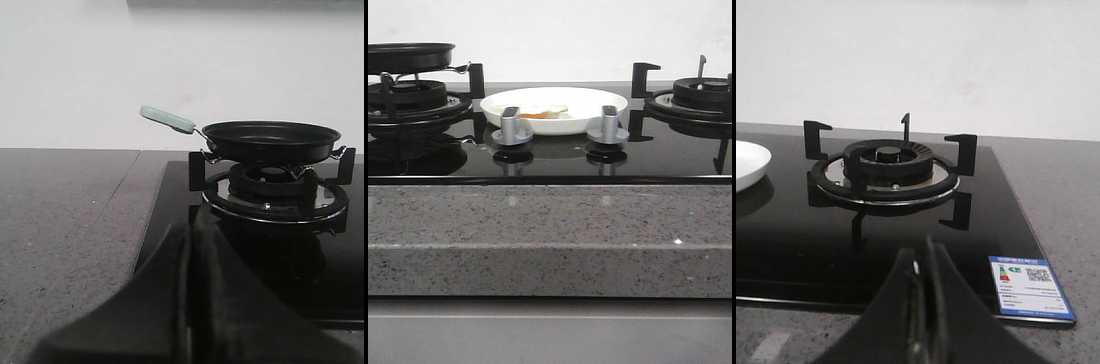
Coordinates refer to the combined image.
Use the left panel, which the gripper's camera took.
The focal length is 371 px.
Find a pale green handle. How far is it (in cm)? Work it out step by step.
Pixel: (168, 119)
Edge pixels: (139, 111), (196, 130)
Size in the image = sqrt((196 - 139)^2 + (130 - 111)^2) = 60 px
Physical size: about 6.6 cm
Depth = focal length * physical size / size in the image = 371 * 6.6 / 60 = 40.8 cm
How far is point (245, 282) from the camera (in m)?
0.083
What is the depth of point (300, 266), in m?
0.321
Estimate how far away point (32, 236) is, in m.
0.376
